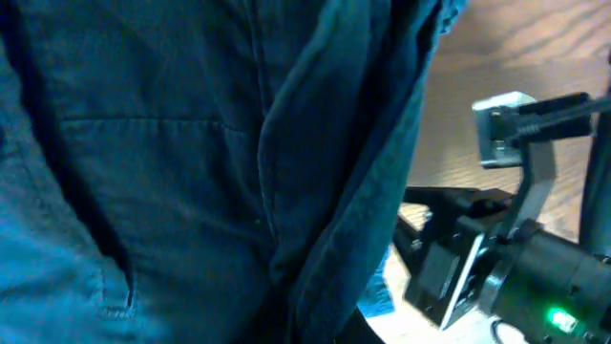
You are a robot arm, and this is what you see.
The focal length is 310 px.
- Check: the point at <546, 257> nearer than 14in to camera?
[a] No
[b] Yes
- [b] Yes
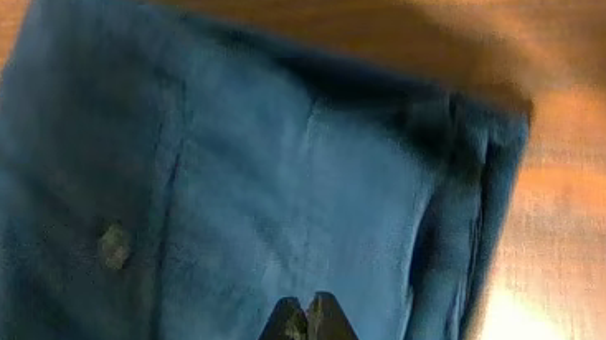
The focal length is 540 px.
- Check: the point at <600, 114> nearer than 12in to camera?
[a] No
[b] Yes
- [b] Yes
